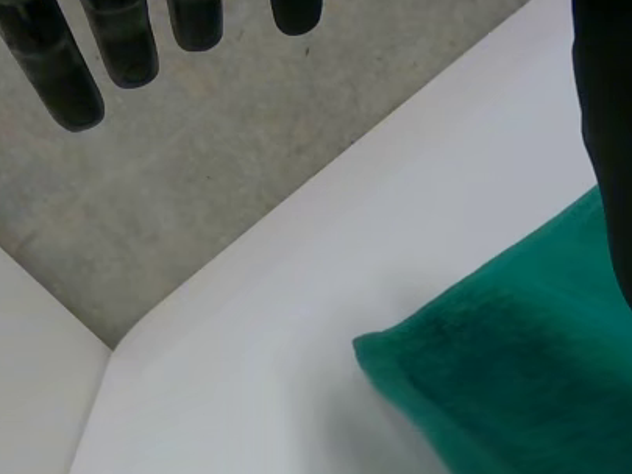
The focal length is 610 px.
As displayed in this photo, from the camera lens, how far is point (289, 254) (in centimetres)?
49.3

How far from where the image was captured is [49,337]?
558mm

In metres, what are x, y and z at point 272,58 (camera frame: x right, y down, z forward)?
(-0.042, -0.173, 0.601)

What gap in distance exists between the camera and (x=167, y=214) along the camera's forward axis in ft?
2.061

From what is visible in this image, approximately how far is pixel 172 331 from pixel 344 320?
0.829 ft

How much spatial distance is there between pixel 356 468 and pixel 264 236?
14.46 inches

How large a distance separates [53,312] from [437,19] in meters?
0.476

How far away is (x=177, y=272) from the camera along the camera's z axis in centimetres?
64.6

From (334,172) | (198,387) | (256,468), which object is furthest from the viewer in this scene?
(334,172)

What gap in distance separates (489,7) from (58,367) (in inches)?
21.06

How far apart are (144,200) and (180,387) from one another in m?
0.256

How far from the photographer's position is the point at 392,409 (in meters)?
0.247

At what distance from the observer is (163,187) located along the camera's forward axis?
620mm

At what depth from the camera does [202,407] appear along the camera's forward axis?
0.372m

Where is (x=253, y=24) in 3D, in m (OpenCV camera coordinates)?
(-0.059, -0.202, 0.590)

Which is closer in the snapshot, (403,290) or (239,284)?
(403,290)

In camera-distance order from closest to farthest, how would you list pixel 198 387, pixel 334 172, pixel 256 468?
1. pixel 256 468
2. pixel 198 387
3. pixel 334 172

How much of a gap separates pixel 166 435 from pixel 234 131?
33.1cm

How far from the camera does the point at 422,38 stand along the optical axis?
616mm

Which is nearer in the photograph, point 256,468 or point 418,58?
point 256,468

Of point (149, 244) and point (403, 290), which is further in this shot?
point (149, 244)

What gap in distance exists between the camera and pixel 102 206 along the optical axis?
2.021ft

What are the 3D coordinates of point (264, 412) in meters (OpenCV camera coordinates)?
(-0.027, 0.091, 0.314)
